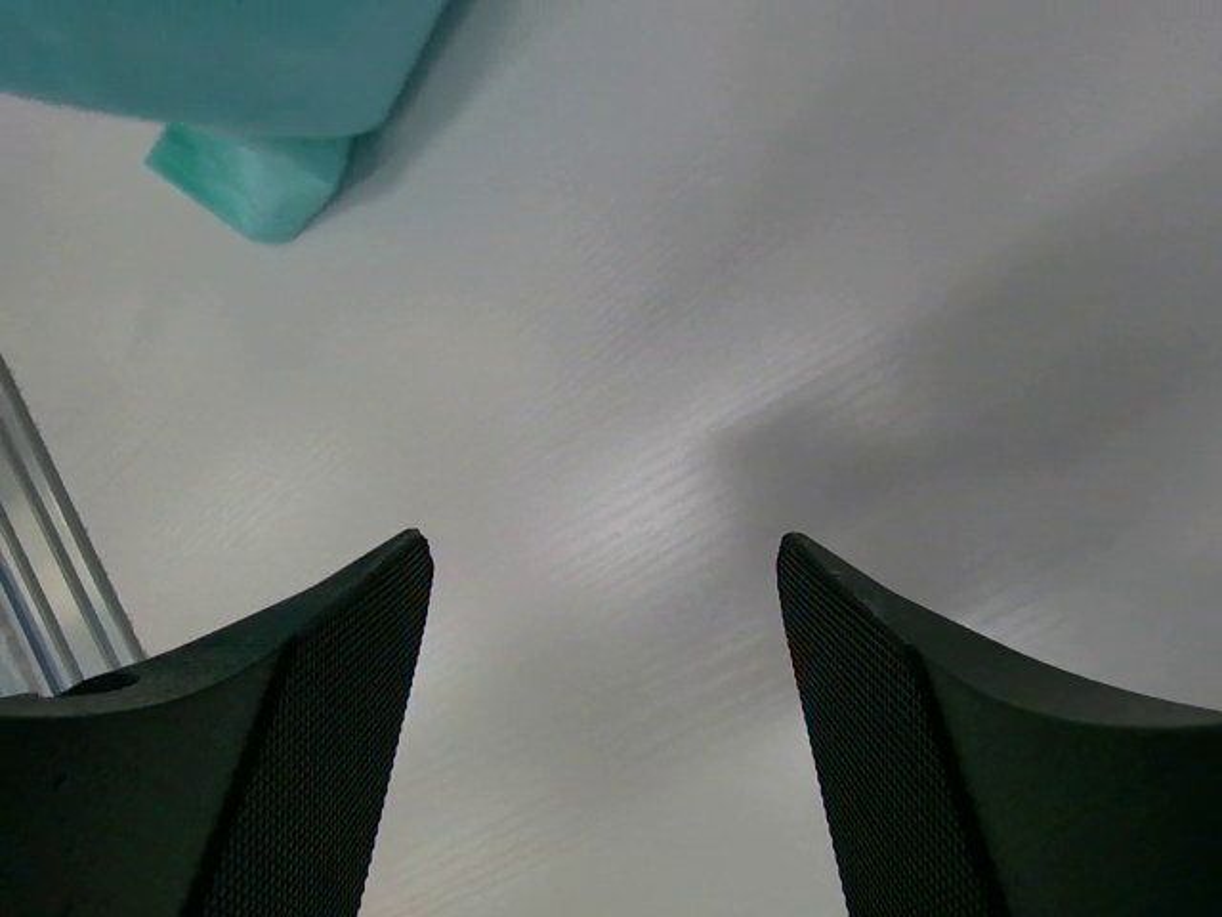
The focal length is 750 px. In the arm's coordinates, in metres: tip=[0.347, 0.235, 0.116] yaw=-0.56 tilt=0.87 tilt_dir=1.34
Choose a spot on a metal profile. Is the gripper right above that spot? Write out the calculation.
Metal profile: pixel (65, 631)
Where the gripper would land: (717, 494)
Error right in the picture ≈ -0.340 m
Error up in the picture ≈ -0.087 m
Picture right, in the arm's axes = (cos(yaw), sin(yaw)) = (cos(-0.56), sin(-0.56)) = (0.847, -0.531)
Picture up, in the arm's axes = (-sin(yaw), cos(yaw)) = (0.531, 0.847)
Move = error right · picture right + error up · picture up = -0.340 · (0.847, -0.531) + (-0.087) · (0.531, 0.847) = (-0.334, 0.107) m
New position = tip + move = (0.347, 0.235) + (-0.334, 0.107) = (0.013, 0.342) m
Length of the move = √((-0.334)² + 0.107²) = 0.351 m
Lined up (within 0.02 m)? 0.351 ≥ 0.02, so no
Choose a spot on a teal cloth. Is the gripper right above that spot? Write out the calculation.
Teal cloth: pixel (273, 81)
Where the gripper would land: (717, 494)
Error right in the picture ≈ -0.124 m
Error up in the picture ≈ 0.126 m
Picture right, in the arm's axes = (cos(yaw), sin(yaw)) = (cos(-0.56), sin(-0.56)) = (0.847, -0.531)
Picture up, in the arm's axes = (-sin(yaw), cos(yaw)) = (0.531, 0.847)
Move = error right · picture right + error up · picture up = -0.124 · (0.847, -0.531) + 0.126 · (0.531, 0.847) = (-0.038, 0.173) m
New position = tip + move = (0.347, 0.235) + (-0.038, 0.173) = (0.309, 0.408) m
Length of the move = √((-0.038)² + 0.173²) = 0.177 m
Lined up (within 0.02 m)? 0.177 ≥ 0.02, so no
